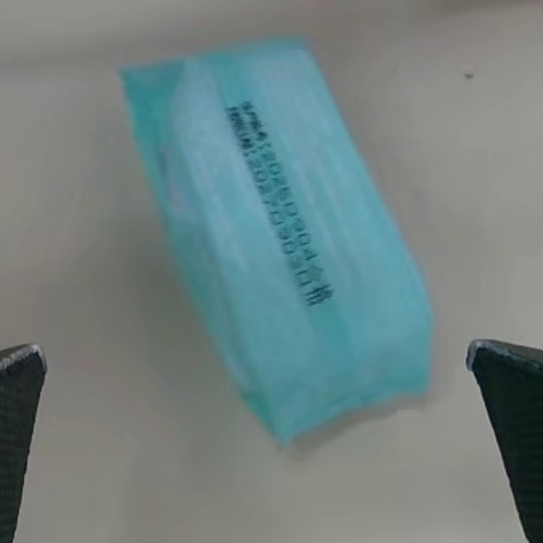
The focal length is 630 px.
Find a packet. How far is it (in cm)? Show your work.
Location: (294, 236)
Opposite edges: (206, 53), (359, 411)
Size in the image = sqrt((359 - 206)^2 + (411 - 53)^2) = 389 px
True size ≈ 8.8 cm
Depth = focal length * true size / size in the image = 630 * 8.8 / 389 = 14.3 cm
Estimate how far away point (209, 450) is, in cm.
14.1
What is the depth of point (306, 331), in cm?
12.6
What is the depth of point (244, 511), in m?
0.137
